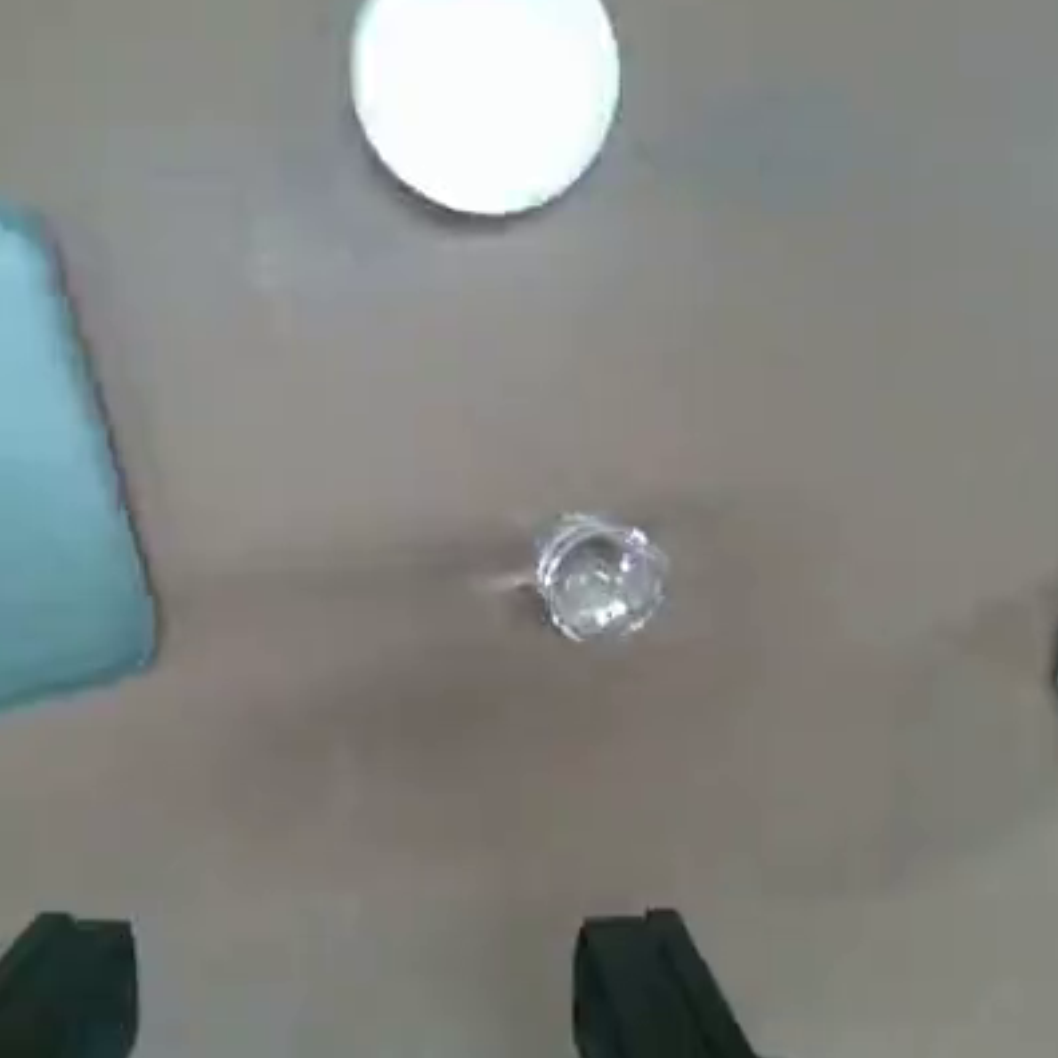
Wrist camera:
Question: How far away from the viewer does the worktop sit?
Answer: Approximately 55.0 cm

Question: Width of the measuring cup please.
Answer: Approximately 7.6 cm

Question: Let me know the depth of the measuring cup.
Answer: Approximately 57.7 cm

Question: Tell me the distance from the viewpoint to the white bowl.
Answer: Approximately 48.2 cm

